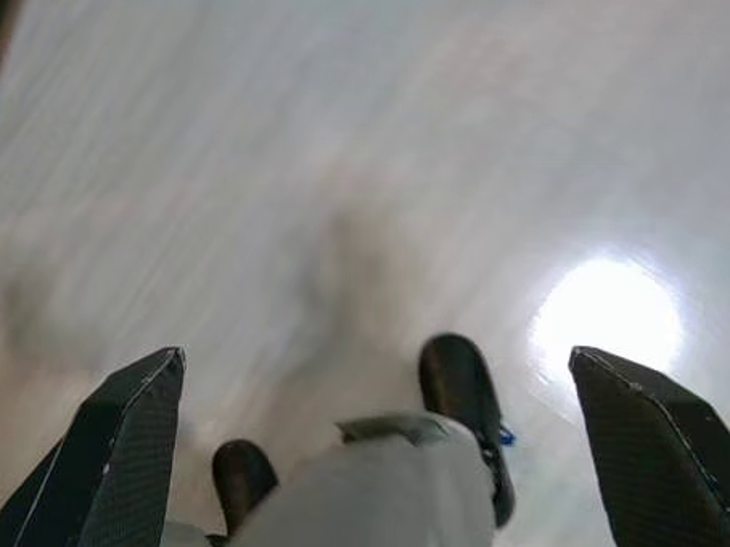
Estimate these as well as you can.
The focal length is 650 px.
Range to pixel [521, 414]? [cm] 62.6 cm.
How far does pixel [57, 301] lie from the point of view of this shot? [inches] 29.8 in.
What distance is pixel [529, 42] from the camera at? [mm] 633 mm.
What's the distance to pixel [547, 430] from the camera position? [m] 0.620 m.
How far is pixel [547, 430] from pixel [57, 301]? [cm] 56.9 cm.
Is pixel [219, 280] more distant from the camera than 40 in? No.
